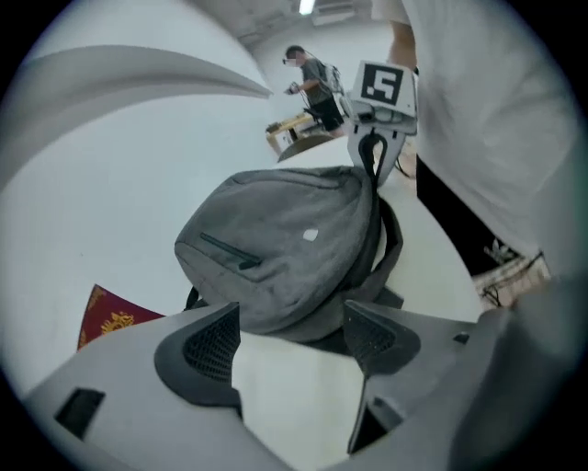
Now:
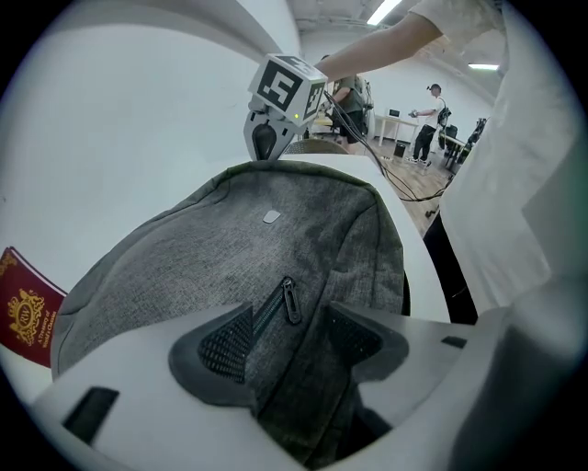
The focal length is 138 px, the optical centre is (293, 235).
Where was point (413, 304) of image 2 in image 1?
[395, 212]
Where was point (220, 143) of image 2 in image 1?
[228, 171]
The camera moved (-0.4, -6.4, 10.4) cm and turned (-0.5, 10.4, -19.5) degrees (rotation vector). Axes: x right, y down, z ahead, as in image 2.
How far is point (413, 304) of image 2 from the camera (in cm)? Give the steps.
In image 1: (395, 212)
Lens distortion: too large to triangulate
Estimated depth ~ 11.7 cm
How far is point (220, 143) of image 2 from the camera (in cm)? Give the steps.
In image 1: (228, 171)
Lens distortion: too large to triangulate
Estimated depth ~ 54.0 cm
